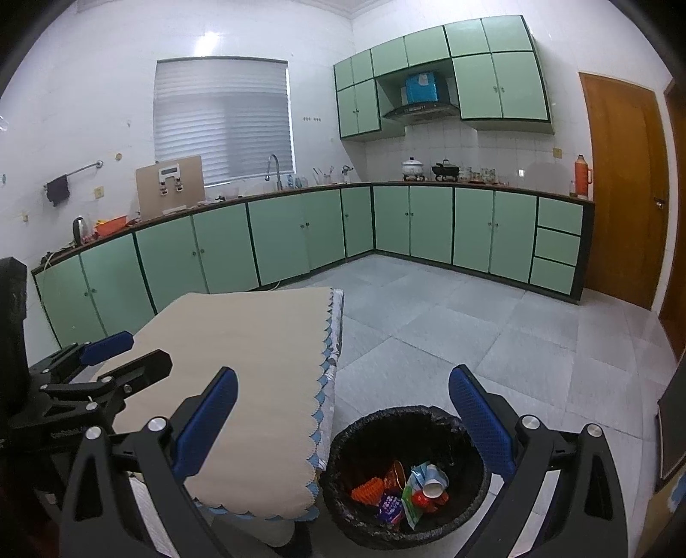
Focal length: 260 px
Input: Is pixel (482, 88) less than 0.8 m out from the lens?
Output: no
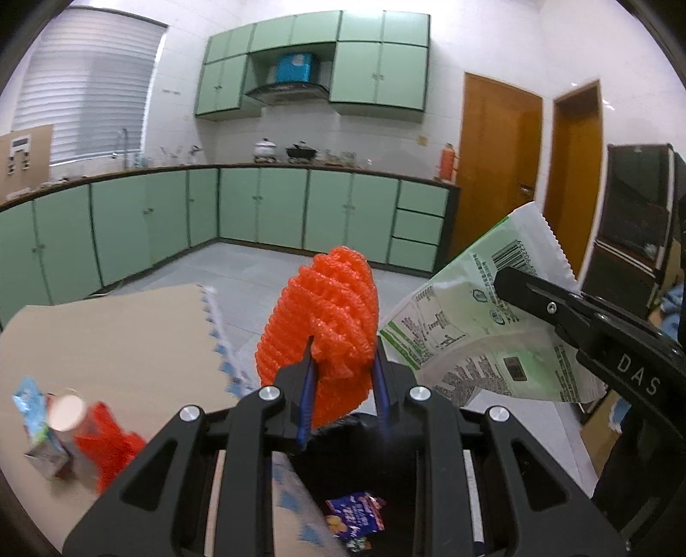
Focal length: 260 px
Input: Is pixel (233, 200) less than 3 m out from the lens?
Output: yes
